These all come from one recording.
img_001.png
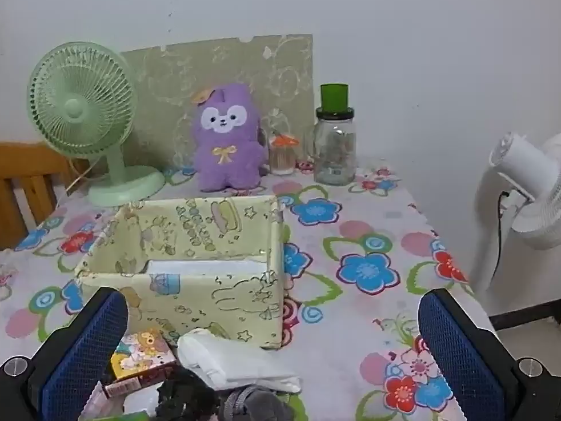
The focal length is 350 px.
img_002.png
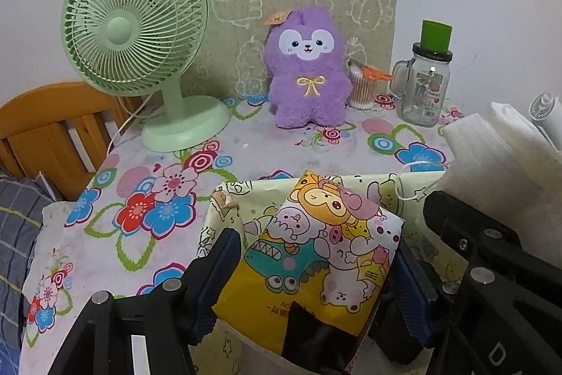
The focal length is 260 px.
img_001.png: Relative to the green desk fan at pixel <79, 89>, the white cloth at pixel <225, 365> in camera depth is closer.
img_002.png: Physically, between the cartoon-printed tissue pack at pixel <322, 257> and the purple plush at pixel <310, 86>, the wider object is the purple plush.
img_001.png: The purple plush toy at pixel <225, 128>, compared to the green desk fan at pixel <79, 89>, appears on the right side in the image.
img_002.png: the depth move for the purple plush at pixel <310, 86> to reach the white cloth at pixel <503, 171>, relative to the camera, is closer
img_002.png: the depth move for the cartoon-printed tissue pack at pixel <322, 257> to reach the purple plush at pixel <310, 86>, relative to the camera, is farther
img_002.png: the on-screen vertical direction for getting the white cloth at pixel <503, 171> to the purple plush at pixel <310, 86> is up
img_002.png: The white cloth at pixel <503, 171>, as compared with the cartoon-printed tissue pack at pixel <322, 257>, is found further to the right in the image.
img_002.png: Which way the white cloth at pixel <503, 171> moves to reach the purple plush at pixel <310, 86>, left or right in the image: left.
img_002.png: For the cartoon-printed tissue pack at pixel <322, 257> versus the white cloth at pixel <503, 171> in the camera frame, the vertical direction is down.
